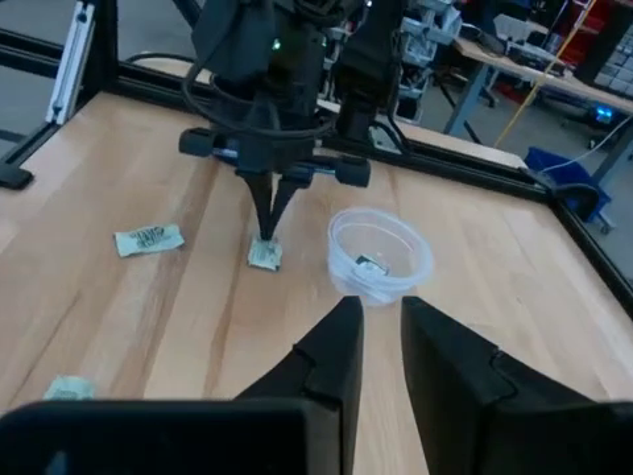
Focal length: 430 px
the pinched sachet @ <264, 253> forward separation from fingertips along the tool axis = 0.296 meters.
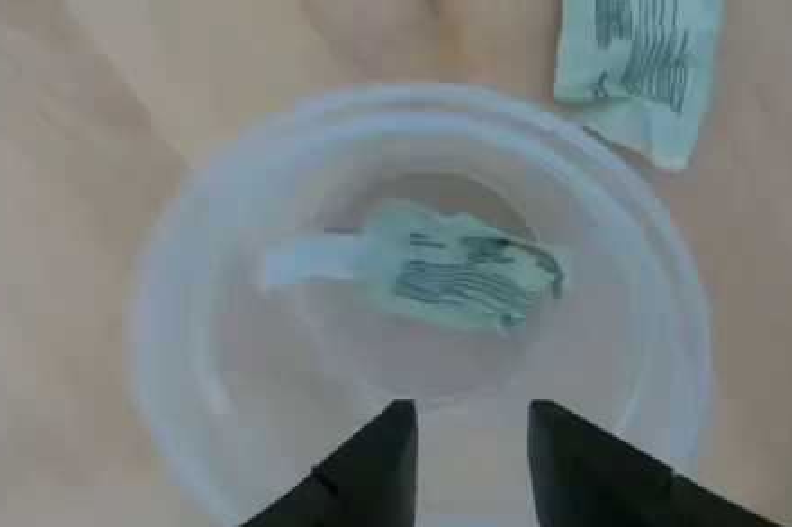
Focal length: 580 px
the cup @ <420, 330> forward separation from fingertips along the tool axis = 0.053 meters.
